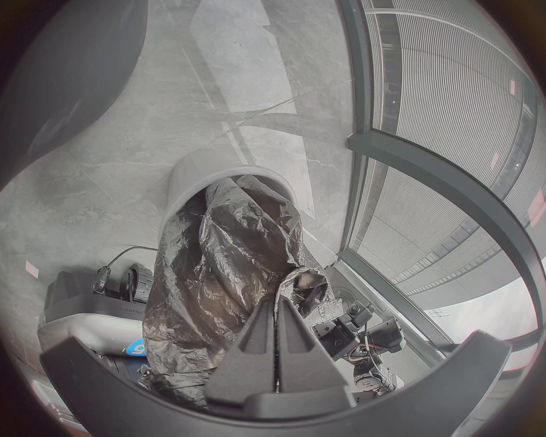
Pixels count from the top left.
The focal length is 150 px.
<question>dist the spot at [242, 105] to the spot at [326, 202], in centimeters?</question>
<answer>67.1 cm.</answer>
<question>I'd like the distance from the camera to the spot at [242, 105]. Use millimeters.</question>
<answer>313 mm.</answer>
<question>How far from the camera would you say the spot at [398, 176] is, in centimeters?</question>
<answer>65.4 cm.</answer>
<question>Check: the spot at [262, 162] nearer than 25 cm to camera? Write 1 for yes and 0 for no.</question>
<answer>0</answer>
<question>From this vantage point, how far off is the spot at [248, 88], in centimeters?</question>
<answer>29.1 cm.</answer>
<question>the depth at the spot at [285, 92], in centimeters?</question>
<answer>34.5 cm.</answer>
